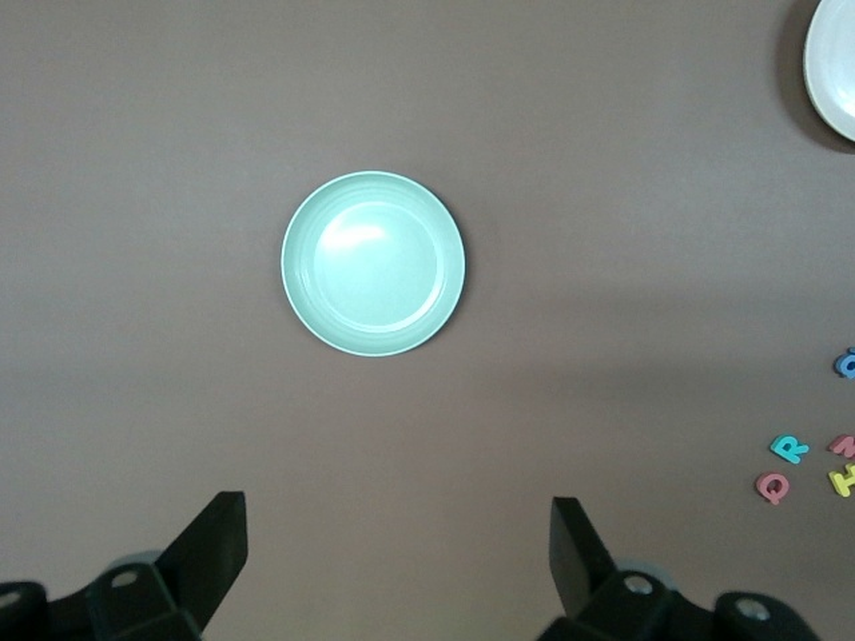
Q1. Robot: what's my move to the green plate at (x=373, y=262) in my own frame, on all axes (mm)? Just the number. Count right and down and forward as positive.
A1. (-55, -97, 427)

